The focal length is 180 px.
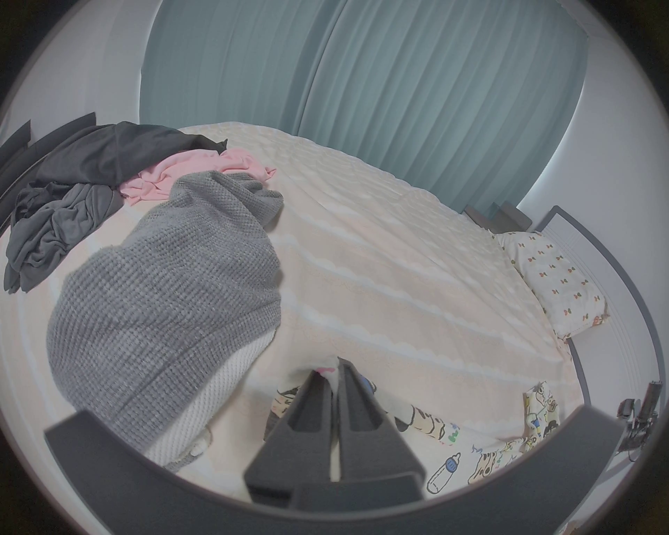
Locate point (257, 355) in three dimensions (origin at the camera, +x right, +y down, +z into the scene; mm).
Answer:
(-56, 66, 121)

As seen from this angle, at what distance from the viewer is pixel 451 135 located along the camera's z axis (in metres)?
0.837

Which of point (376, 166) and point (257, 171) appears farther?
point (376, 166)

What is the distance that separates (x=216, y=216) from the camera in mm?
135

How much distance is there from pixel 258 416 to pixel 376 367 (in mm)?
111

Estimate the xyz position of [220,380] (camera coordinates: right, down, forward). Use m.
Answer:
(-0.066, 0.067, 0.086)

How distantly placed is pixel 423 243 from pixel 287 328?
13.07 inches

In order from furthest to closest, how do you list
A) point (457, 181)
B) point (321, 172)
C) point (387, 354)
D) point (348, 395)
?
point (457, 181), point (321, 172), point (387, 354), point (348, 395)

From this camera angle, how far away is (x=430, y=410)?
0.435 feet

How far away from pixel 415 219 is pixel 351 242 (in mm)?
300

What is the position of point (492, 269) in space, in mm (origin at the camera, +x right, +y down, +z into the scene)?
(513, 6, 463)

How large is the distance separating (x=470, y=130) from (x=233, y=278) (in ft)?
4.687

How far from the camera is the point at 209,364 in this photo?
0.269 feet

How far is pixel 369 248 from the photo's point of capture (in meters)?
0.286

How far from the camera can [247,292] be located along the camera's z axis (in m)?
0.117

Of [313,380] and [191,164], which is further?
[191,164]

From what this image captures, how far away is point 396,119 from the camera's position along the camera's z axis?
855 millimetres

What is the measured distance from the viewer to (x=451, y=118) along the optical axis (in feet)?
2.521

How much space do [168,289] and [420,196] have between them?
854 mm

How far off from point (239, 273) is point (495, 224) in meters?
1.604

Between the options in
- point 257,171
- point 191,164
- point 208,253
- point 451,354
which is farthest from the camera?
point 257,171

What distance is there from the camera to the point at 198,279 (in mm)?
89

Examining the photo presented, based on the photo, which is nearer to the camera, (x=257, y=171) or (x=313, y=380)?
(x=313, y=380)
